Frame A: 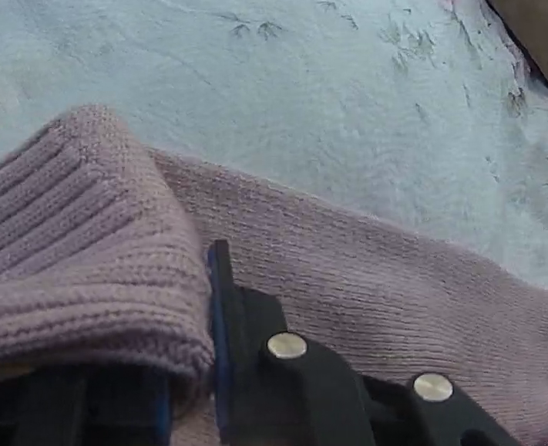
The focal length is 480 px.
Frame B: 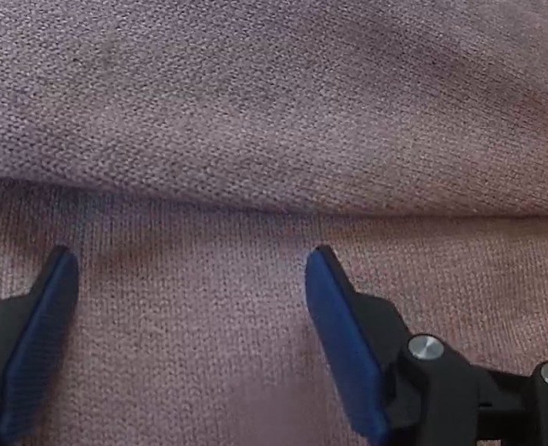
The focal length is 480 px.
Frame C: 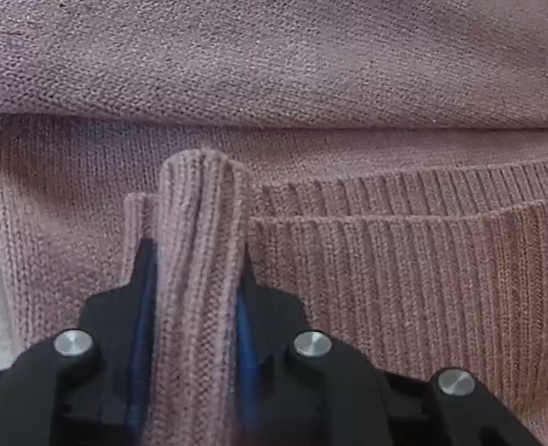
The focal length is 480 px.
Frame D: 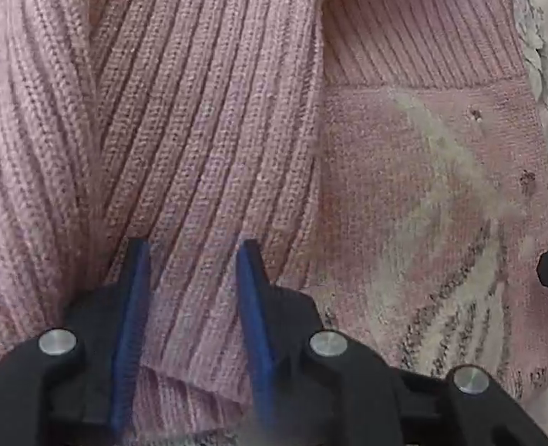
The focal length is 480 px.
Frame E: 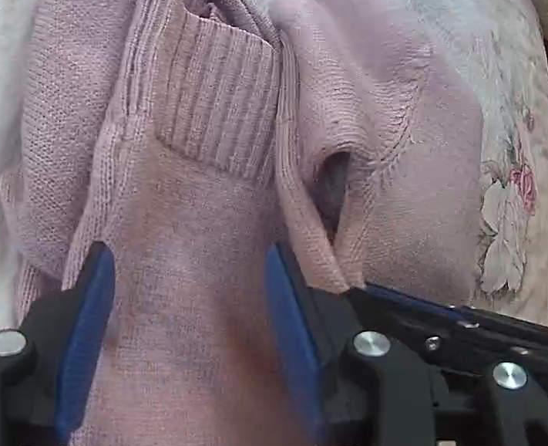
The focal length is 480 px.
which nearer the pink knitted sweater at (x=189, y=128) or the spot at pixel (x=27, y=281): The spot at pixel (x=27, y=281).
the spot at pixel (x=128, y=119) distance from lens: 19 centimetres.
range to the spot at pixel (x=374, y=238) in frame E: 21 centimetres.
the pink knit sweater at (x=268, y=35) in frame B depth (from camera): 16 centimetres.
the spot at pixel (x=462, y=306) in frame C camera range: 15 centimetres.
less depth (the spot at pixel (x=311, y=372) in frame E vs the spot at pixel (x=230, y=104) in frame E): The spot at pixel (x=311, y=372) in frame E.
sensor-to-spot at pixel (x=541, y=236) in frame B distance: 18 centimetres.
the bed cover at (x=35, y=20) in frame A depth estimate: 18 centimetres.
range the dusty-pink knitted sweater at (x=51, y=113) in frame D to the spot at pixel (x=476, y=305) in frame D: 19 centimetres.
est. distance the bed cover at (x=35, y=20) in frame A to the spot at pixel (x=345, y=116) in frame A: 16 centimetres.
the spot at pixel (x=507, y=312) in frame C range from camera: 16 centimetres.
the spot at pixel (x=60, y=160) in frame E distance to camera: 17 centimetres.
